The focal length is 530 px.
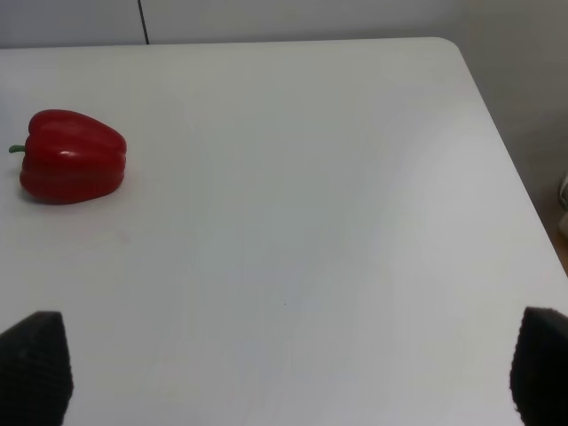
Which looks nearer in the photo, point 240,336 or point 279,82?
point 240,336

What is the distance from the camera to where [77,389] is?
0.38 metres

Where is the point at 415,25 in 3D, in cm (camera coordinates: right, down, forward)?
(17.0, -24.3, 68.5)

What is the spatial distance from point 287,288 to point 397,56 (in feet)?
1.17

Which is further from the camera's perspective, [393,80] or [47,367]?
[393,80]

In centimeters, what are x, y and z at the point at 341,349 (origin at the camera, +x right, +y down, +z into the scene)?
(4.5, 10.0, 40.4)

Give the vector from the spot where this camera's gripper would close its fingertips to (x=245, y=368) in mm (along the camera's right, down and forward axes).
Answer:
(-31, 81, 274)

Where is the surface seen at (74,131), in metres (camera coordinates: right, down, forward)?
(-0.176, -0.072, 0.459)

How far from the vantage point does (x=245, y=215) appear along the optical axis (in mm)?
491

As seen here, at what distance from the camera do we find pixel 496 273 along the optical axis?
44.6cm

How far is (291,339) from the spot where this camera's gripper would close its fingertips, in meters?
0.30

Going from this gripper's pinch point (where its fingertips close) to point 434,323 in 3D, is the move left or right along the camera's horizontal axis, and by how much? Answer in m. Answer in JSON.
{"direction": "right", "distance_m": 0.114}

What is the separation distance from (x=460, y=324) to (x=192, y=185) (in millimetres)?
270

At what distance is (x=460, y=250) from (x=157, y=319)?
259mm

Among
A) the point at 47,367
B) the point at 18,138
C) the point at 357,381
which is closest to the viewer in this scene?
the point at 47,367

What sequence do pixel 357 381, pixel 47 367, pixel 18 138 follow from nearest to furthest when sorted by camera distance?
1. pixel 47 367
2. pixel 357 381
3. pixel 18 138

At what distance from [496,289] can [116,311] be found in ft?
1.00

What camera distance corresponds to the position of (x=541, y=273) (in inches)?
17.53

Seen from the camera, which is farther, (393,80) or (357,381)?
(393,80)

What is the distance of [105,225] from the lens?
0.48 metres

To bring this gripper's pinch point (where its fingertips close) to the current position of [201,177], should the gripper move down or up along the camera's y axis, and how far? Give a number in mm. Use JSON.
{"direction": "up", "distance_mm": 69}

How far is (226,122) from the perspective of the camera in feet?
1.89

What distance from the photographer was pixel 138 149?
21.59 inches

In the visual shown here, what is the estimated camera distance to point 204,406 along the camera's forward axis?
375 millimetres

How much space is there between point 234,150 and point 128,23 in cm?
22.9

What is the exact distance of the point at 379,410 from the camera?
14.72 inches

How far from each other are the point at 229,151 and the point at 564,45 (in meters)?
0.49
